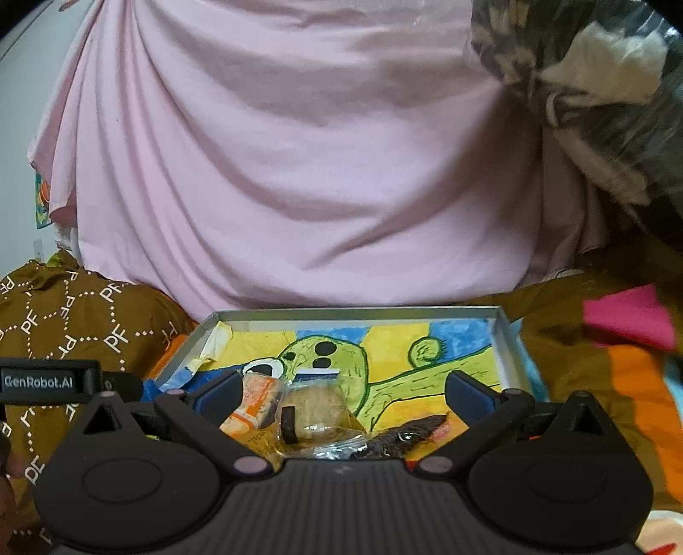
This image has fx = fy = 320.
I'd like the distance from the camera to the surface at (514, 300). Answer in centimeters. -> 30.6 cm
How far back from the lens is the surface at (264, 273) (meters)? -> 0.382 m
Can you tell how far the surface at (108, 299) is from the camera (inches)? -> 12.3 in
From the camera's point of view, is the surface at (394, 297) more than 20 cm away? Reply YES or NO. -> YES
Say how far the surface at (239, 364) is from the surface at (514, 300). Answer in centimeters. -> 31.1 cm
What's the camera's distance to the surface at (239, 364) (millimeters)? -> 339 mm
